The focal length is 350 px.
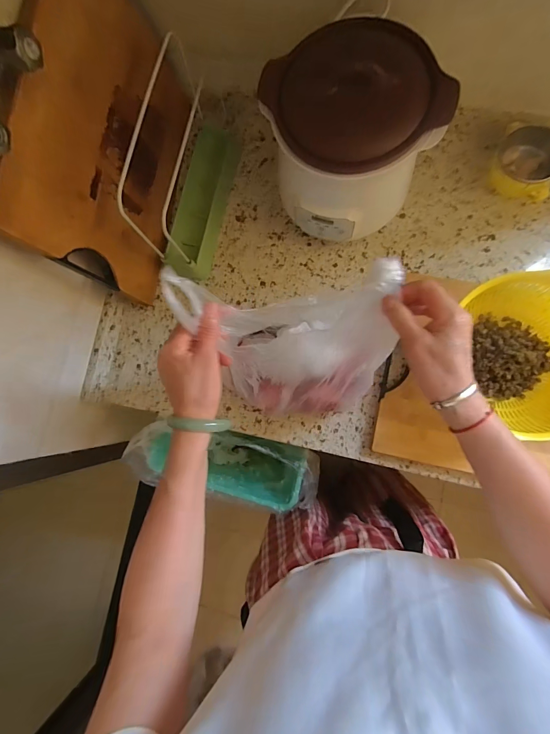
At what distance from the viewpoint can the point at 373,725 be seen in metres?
0.178

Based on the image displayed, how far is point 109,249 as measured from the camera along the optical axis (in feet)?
1.674

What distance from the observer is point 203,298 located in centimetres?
35.3

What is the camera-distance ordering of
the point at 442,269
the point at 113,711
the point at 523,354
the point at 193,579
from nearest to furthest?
the point at 113,711, the point at 193,579, the point at 523,354, the point at 442,269

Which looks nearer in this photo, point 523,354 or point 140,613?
point 140,613

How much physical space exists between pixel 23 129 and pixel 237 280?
33.5cm

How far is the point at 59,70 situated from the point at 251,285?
356 mm

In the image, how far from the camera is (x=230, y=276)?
2.035 feet

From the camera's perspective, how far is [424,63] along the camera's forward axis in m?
0.396

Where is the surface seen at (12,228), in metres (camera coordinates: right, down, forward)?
(-0.285, -0.150, 0.374)

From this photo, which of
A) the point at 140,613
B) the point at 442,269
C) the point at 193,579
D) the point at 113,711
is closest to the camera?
the point at 113,711

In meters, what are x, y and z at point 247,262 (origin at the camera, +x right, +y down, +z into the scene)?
(-0.050, -0.188, 0.621)

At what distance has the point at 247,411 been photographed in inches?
23.25

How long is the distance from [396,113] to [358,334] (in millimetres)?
257

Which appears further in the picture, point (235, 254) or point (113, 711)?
point (235, 254)

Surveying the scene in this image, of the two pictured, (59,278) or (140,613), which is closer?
(140,613)

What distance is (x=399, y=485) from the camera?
2.521 feet

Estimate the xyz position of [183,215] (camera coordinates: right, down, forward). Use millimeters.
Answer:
(-163, -270, 616)

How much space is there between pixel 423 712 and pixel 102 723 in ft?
0.744

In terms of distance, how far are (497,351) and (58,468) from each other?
28.46 inches

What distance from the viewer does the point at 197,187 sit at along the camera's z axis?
61.8 centimetres

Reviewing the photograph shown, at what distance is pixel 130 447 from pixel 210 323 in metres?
0.363

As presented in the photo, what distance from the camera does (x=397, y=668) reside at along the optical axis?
0.687 feet
